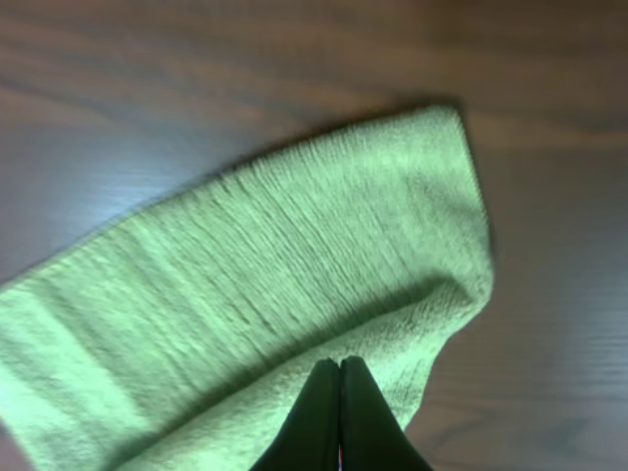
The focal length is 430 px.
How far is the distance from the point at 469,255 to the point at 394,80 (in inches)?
3.98

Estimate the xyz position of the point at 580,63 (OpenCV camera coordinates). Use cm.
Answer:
(12.2, -7.9, 18.6)

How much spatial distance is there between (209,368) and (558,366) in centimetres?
21.6

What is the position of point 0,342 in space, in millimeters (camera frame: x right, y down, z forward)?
(-171, 58, 238)

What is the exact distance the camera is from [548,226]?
0.723 ft

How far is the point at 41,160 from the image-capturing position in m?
0.198

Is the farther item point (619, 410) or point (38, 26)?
point (619, 410)

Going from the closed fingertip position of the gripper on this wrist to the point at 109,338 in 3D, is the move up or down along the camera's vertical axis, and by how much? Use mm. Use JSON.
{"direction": "down", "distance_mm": 23}

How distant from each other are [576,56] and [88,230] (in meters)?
0.245

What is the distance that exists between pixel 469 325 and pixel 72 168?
22.4cm

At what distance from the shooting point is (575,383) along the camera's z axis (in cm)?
26.9

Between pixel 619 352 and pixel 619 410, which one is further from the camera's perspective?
pixel 619 410

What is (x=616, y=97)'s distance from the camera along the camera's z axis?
0.634 ft

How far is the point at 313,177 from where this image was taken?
0.205 m

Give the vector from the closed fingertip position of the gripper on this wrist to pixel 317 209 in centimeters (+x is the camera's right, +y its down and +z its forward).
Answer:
(-0.2, -4.7, 11.7)

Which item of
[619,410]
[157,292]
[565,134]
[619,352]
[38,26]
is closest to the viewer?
[38,26]

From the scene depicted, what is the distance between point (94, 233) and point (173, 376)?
9.6cm

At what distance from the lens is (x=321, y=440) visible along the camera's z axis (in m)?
0.061

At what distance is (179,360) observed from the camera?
0.248 meters

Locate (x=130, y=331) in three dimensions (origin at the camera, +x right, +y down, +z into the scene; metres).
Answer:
(-0.101, 0.053, 0.239)

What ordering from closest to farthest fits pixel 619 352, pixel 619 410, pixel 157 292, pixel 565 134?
1. pixel 565 134
2. pixel 157 292
3. pixel 619 352
4. pixel 619 410

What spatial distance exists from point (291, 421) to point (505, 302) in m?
0.209

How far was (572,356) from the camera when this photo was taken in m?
0.259

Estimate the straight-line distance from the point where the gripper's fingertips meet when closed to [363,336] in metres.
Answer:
0.142

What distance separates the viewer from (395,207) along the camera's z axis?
21.3 centimetres

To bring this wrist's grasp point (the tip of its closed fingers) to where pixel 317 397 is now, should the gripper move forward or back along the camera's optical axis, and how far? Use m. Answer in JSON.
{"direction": "back", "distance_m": 0.021}

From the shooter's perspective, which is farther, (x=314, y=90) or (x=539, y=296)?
(x=539, y=296)
